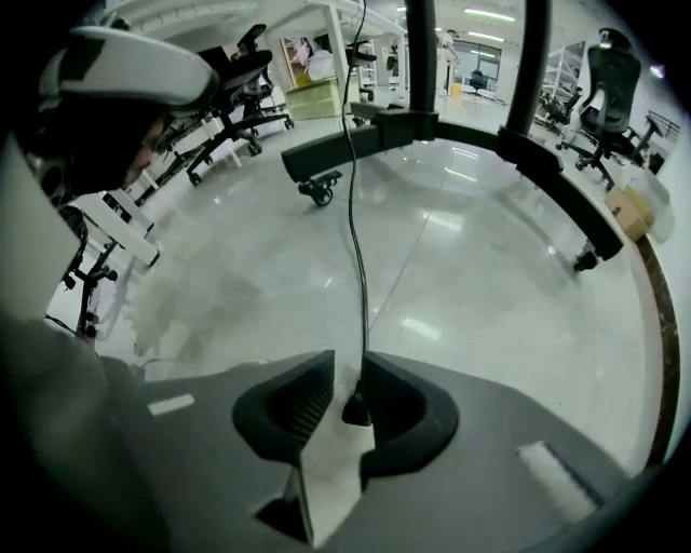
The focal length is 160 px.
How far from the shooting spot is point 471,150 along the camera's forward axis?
0.380 m

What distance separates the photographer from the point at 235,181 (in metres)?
0.458

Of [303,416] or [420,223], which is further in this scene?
[420,223]

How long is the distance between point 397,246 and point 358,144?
0.589ft

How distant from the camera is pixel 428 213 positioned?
256 millimetres

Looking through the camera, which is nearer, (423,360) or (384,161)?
(423,360)

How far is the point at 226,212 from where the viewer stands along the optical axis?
1.187ft

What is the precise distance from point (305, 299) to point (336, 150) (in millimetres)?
228

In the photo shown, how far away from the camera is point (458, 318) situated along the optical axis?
16.9 centimetres

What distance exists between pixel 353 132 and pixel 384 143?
0.061 meters

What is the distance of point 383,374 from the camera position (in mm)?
83

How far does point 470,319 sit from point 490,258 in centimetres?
10.6

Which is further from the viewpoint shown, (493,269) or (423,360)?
(493,269)

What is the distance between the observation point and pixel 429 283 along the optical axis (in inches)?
7.70

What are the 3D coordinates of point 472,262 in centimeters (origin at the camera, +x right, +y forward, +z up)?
(17.6, 19.9, 1.5)

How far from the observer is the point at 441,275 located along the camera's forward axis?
0.649 feet

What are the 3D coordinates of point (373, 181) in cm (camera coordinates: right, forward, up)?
(5.2, 32.1, 19.6)
